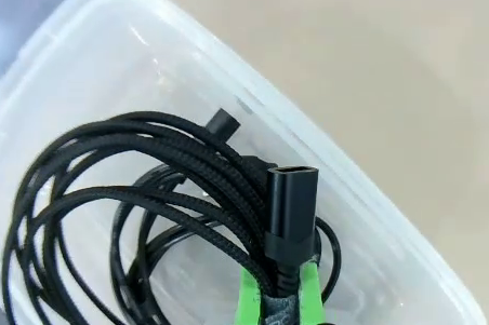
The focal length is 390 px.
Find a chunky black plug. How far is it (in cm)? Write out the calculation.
Pixel: (293, 187)
Edge pixels: (266, 230), (314, 231)
Apparent span = sqrt((314 - 266)^2 + (231 - 230)^2) = 48 px
Physical span: about 1.7 cm
Distance from the camera = focal length * physical span / apparent span = 390 * 1.7 / 48 = 13.8 cm
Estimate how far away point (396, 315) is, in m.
0.298
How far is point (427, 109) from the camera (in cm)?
30.1
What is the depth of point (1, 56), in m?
1.313
